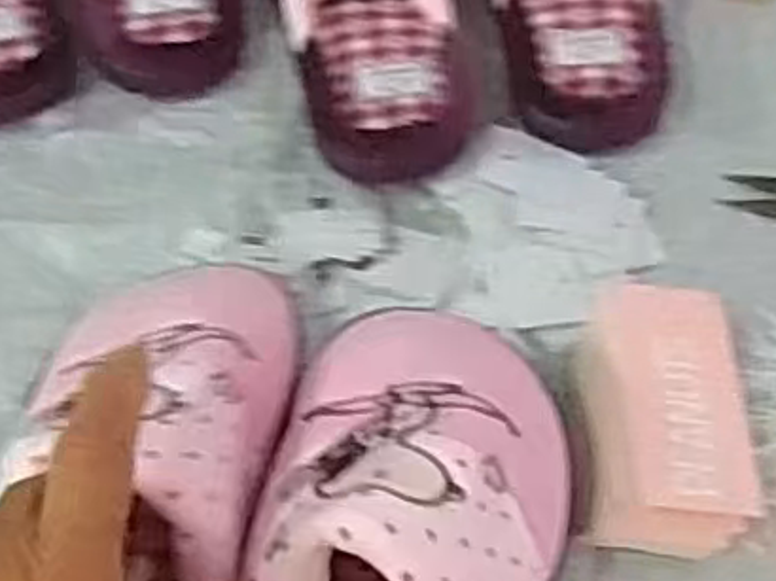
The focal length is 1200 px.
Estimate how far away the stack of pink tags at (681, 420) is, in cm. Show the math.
Endpoints: (663, 285), (680, 559)
True span ≈ 10.3 cm
Apparent span = √((680 − 663)² + (559 − 285)²) = 275 px
Depth = focal length × true span / apparent span = 1200 × 10.3 / 275 = 44.9 cm
